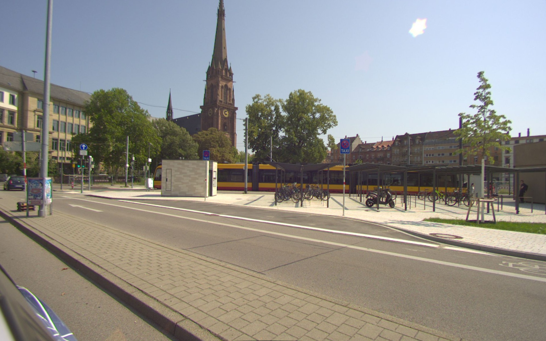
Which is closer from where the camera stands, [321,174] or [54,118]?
[321,174]

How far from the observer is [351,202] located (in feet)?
64.9

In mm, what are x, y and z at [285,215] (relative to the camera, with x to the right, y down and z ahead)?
(704, 1850, 11627)

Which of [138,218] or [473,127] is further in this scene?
[473,127]

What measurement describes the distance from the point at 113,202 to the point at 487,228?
18911 millimetres

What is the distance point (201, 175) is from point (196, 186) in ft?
2.96

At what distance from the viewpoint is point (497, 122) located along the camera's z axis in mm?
11213

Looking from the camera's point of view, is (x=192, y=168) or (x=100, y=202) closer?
(x=100, y=202)

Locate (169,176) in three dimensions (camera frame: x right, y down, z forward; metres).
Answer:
(-7.72, 0.50, 22.08)

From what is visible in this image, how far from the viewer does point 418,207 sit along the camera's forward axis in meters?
17.2

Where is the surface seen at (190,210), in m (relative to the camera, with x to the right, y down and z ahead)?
(-3.68, 1.89, 13.30)

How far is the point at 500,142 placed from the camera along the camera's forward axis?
1029cm

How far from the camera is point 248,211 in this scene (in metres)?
13.3

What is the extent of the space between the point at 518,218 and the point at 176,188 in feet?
68.3

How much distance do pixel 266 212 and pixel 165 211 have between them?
15.1 feet

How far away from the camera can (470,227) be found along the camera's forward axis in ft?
31.4

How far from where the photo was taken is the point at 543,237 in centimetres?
792

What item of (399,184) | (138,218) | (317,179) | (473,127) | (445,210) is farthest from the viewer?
(399,184)

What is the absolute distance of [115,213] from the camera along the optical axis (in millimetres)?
11429

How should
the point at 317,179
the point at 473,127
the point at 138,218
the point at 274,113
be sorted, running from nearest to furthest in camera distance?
1. the point at 138,218
2. the point at 473,127
3. the point at 317,179
4. the point at 274,113

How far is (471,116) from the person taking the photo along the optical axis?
37.4 feet

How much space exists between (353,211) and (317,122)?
148 feet

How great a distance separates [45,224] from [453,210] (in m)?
18.8
